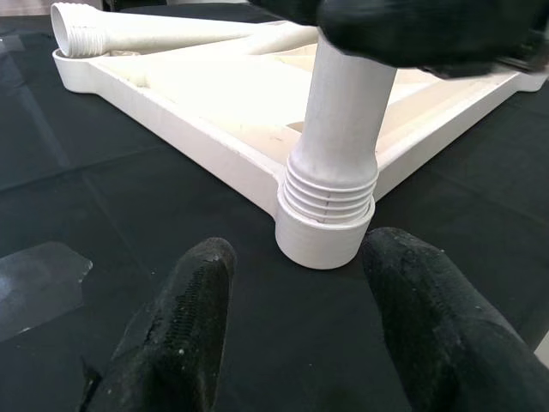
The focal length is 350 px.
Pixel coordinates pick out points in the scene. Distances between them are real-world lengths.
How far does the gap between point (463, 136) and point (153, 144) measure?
1.049 ft

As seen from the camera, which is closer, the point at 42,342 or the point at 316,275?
the point at 42,342

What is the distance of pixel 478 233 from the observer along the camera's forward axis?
10.07 inches

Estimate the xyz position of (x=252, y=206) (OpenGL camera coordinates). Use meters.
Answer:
(-0.018, 0.000, -0.255)

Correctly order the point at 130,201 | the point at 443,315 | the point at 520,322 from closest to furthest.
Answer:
the point at 443,315, the point at 520,322, the point at 130,201

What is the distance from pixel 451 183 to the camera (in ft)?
1.002

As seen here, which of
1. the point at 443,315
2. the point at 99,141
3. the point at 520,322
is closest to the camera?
the point at 443,315

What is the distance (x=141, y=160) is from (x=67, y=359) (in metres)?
0.171

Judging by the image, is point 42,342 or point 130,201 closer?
point 42,342

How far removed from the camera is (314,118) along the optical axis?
161 mm

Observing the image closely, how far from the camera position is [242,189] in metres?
0.254

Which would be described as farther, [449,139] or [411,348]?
[449,139]

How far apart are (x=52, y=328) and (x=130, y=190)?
11.5cm

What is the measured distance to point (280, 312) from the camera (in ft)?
0.612

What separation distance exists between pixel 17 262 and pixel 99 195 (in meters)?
0.069

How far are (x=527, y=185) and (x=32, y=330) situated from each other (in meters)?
0.384

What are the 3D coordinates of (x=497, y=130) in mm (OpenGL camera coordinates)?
(254, 86, -397)

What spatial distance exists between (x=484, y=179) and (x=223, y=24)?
35.8cm

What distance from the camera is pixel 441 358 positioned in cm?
6.1

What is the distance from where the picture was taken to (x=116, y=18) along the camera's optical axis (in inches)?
15.01

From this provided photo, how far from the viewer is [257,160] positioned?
8.98 inches

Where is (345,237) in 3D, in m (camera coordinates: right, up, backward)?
(0.037, -0.017, -0.190)

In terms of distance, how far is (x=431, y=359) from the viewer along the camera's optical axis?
6.3 cm
